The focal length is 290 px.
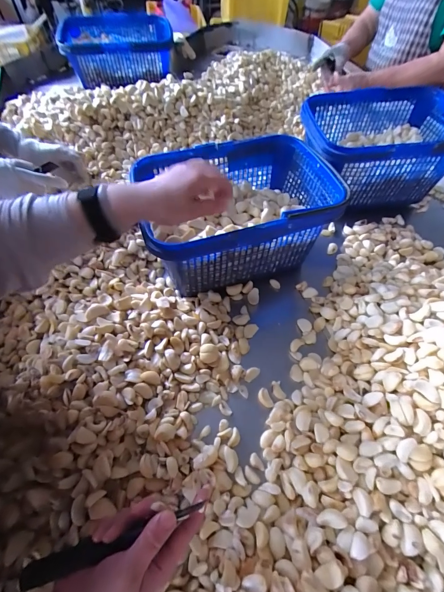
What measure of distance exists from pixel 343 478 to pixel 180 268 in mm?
360

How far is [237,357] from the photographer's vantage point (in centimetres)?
47.4

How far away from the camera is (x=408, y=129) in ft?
2.374

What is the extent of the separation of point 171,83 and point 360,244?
0.648 meters

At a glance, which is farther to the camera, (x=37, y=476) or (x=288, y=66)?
(x=288, y=66)

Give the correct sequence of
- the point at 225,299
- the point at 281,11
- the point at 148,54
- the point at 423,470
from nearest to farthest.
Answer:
the point at 423,470 → the point at 225,299 → the point at 148,54 → the point at 281,11

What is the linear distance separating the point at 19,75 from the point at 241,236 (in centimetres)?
120.0

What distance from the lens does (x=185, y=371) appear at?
1.494 feet

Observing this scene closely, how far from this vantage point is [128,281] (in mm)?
555

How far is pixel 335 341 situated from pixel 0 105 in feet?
3.775

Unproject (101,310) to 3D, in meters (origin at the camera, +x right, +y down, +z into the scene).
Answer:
(-0.201, 0.026, 0.483)

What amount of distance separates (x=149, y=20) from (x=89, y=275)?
0.967 metres

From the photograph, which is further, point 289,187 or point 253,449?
point 289,187

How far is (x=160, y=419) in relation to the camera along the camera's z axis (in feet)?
1.359

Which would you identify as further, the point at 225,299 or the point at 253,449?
the point at 225,299

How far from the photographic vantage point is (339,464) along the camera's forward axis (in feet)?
1.179

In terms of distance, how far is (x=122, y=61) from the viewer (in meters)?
0.861

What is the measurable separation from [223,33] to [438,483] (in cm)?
166.8

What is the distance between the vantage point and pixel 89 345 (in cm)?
44.4

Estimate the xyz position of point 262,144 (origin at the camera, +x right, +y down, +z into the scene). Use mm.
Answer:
(78, -291, 563)

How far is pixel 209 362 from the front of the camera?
45.9cm

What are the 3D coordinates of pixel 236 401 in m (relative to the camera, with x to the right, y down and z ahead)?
(0.022, 0.164, 0.446)

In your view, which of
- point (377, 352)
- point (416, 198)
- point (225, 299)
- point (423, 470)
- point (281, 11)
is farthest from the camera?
point (281, 11)
